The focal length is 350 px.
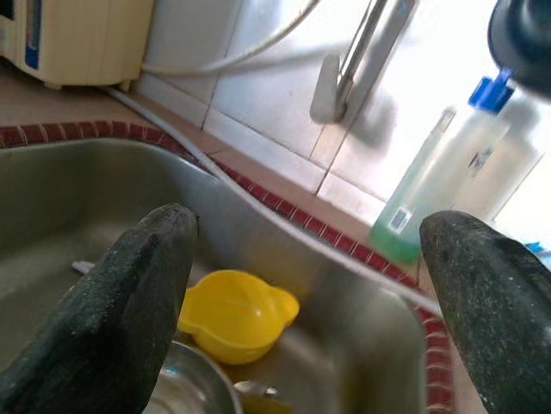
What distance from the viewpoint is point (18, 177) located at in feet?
1.06

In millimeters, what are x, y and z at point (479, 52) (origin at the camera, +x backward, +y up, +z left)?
(-358, 158, -215)

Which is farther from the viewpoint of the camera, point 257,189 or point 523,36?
point 257,189

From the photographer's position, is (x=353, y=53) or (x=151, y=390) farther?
(x=353, y=53)

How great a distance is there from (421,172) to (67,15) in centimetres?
40.0

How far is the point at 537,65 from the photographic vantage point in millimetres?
310

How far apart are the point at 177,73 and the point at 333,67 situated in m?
0.25

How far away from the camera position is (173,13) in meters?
0.47

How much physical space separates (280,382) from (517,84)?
1.319 feet

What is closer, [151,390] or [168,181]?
[151,390]

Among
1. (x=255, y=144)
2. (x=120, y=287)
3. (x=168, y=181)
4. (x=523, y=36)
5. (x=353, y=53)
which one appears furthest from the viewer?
(x=255, y=144)

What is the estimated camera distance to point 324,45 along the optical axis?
1.337 ft

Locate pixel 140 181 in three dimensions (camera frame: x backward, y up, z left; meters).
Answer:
(-0.426, 0.025, 0.169)

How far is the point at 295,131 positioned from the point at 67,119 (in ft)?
0.87

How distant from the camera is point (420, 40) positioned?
0.37 meters

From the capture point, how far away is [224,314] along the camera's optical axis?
386 millimetres

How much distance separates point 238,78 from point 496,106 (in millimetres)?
304

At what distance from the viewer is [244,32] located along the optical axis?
0.44m

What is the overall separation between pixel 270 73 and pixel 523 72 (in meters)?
0.27

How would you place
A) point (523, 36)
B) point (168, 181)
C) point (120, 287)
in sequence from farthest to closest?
point (168, 181) → point (523, 36) → point (120, 287)

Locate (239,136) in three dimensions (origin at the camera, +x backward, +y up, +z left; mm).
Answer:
(-481, 92, 50)

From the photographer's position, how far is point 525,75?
1.077 ft

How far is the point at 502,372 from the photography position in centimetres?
6.5
